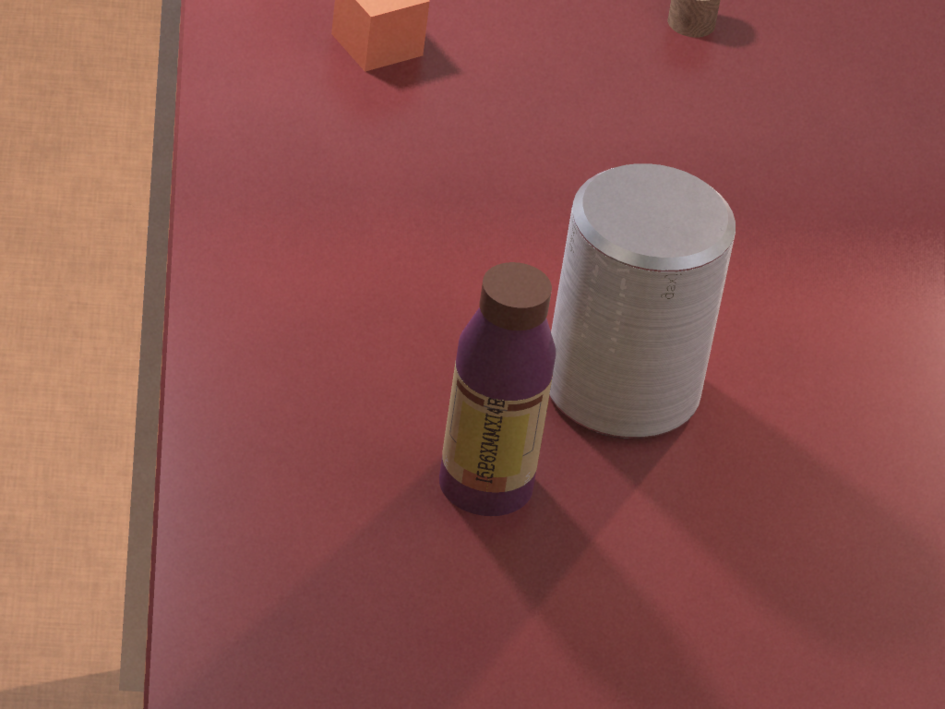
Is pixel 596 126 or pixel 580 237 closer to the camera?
pixel 580 237

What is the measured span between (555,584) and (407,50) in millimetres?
380

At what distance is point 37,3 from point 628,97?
1263 mm

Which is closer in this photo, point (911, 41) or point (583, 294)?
point (583, 294)

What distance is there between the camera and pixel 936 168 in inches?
69.85

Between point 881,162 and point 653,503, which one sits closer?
point 653,503

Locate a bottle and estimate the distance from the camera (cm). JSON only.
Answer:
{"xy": [499, 394], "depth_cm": 149.8}

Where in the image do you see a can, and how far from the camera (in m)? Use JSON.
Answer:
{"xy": [639, 299], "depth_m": 1.534}

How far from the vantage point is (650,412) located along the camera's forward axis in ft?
5.18

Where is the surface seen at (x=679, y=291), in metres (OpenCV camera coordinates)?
(0.092, -0.028, 1.533)

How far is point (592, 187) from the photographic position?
5.097 ft

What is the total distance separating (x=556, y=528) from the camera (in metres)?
1.55

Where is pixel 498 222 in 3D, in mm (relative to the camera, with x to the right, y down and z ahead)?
(13, -65, 1702)

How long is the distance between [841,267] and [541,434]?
9.60 inches

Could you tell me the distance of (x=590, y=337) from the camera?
1559 millimetres

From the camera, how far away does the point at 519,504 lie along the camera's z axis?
5.084 ft

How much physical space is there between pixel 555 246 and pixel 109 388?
0.97 metres

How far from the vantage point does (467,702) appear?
4.793ft

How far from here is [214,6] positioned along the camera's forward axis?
1810 millimetres
